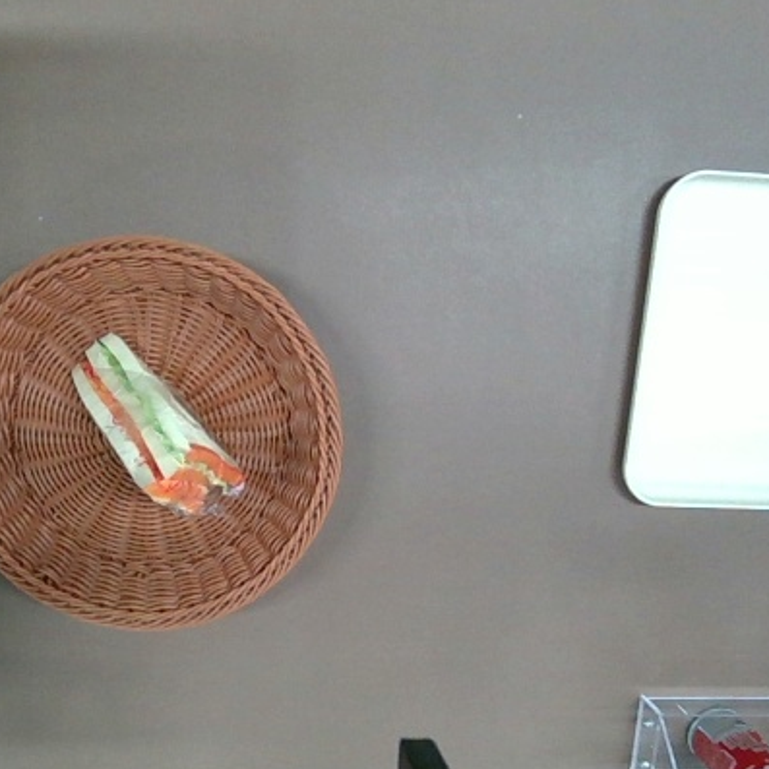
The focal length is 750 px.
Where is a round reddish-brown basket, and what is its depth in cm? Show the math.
Position in the image: (47, 502)
Edges: (141, 237), (141, 628)
Span in the image = 628 − 237 = 391 px
True span ≈ 29.2 cm
Distance = focal length × true span ÷ span in the image = 750 × 29.2 ÷ 391 = 56.0 cm
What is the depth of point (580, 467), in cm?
62.4
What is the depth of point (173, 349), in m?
0.580
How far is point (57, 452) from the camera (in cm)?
58.9
